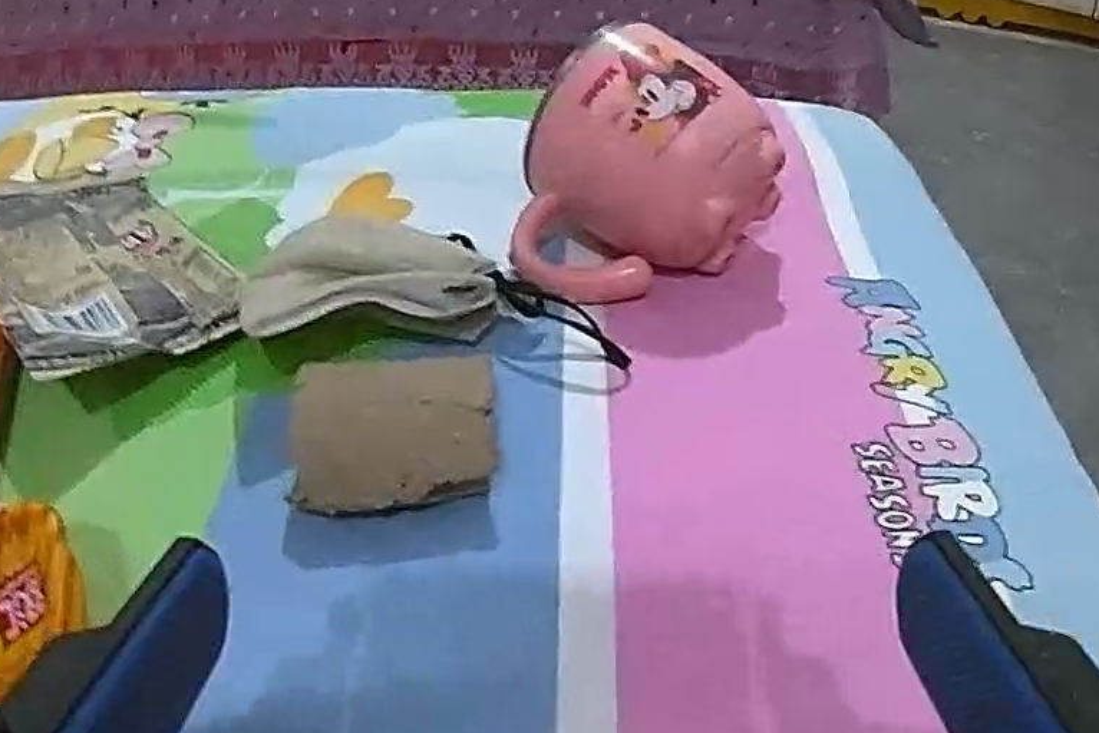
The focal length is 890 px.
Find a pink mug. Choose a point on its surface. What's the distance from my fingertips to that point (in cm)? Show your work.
Where the fingertips would meet: at (564, 532), depth ~ 12.9 cm
Pink mug: at (653, 159), depth ~ 28.4 cm
Ahead = object depth - fingertip depth = 28.4 - 12.9 = 15.5 cm
Right of the fingertips ~ 3.0 cm
Down from the fingertips ~ -7.8 cm
Distance = sqrt(ahead**2 + right**2 + down**2) = sqrt(15.5**2 + 3.0**2 + (-7.8)**2) = 17.6 cm
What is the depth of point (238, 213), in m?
0.34
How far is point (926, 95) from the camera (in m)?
1.77
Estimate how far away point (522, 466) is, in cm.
24.1
